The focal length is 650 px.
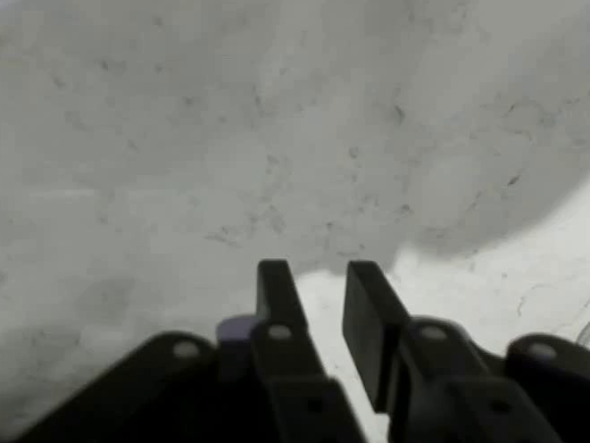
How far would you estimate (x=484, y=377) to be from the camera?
0.371 ft

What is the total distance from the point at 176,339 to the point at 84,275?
12.3 cm

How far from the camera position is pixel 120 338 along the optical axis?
0.824 ft

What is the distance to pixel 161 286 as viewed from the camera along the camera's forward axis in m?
0.243

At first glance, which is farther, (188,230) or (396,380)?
(188,230)

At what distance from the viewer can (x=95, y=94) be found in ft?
0.638

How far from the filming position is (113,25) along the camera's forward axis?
0.608ft

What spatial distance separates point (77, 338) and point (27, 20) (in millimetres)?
123

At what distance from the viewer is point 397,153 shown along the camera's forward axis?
0.240 metres

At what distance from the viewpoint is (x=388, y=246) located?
0.868 feet

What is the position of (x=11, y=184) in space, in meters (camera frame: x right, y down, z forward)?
(-0.092, -0.012, 0.202)

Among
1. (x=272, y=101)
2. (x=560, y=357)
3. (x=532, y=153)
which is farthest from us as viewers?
(x=532, y=153)

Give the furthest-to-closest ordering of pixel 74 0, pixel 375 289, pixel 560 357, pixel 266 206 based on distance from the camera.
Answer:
pixel 266 206
pixel 74 0
pixel 375 289
pixel 560 357

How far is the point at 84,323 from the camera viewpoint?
24.2cm

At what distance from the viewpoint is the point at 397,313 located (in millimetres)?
143

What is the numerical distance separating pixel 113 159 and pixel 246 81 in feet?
0.163

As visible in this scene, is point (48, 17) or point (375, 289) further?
point (48, 17)

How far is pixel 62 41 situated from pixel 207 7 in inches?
1.71

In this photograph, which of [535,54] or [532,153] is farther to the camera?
[532,153]

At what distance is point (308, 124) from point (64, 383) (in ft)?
0.469

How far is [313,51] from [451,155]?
7.0cm

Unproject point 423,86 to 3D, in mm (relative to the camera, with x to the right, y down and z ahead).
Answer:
(42, -45, 228)

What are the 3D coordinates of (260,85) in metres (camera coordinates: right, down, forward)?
(-0.011, -0.043, 0.210)
